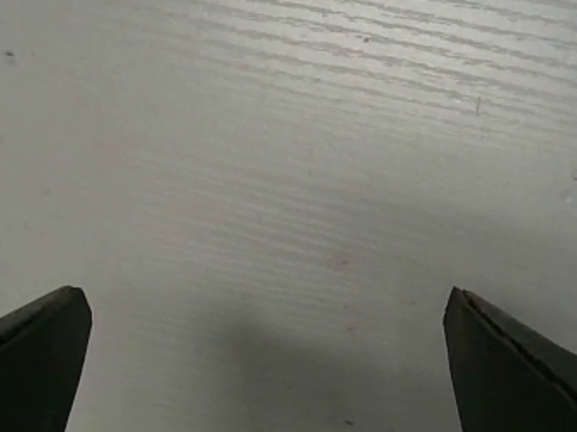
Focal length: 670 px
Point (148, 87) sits 21.4 cm from the camera.
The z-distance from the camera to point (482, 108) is 19.5 cm.
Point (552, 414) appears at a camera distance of 9.0 cm.
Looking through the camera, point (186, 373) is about 22.2 cm away.
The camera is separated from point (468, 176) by 19.8 cm.
